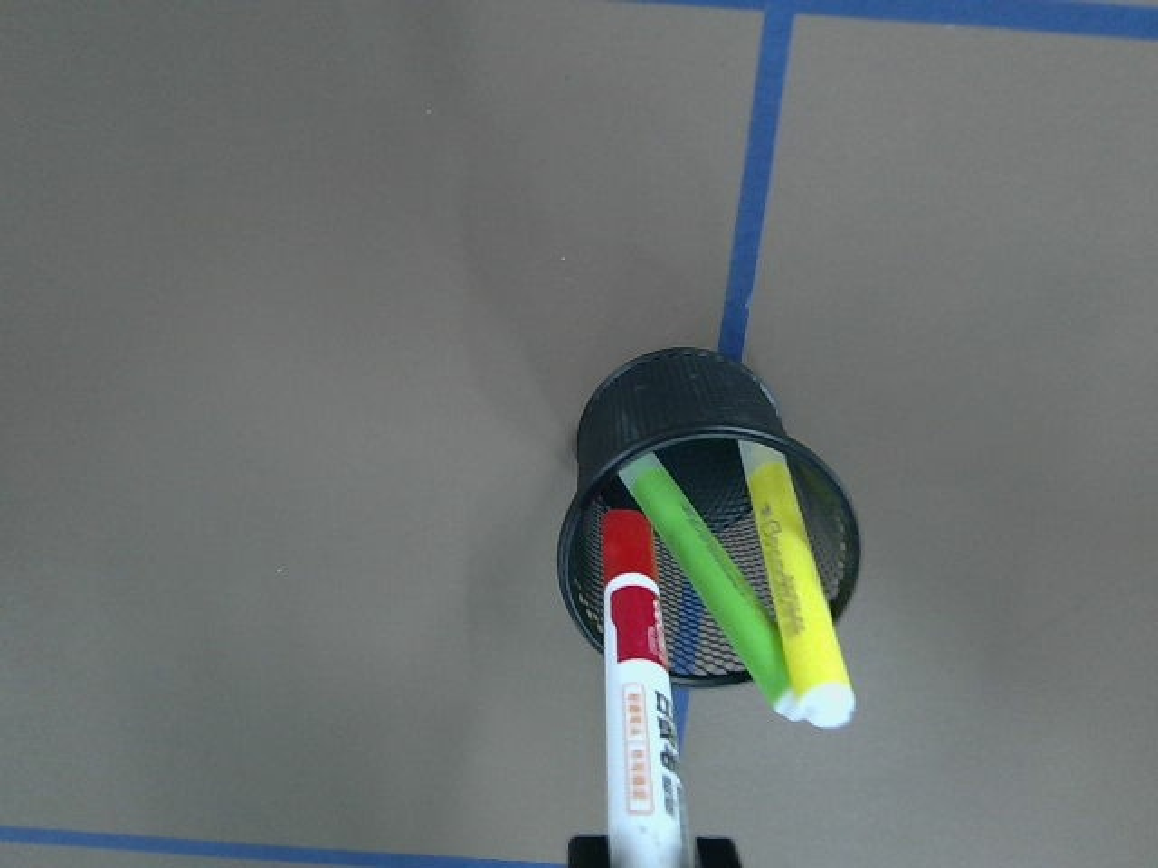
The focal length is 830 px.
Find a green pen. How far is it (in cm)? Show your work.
Position in the image: (717, 579)
Endpoints: (702, 599), (741, 573)
Size in the image = sqrt((741 - 702)**2 + (599 - 573)**2) = 47 px
Physical size ~ 1.5 cm
Distance = focal length * physical size / size in the image = 830 * 1.5 / 47 = 26.5 cm
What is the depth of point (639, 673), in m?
0.19
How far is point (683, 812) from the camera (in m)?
0.17
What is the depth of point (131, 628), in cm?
37.3
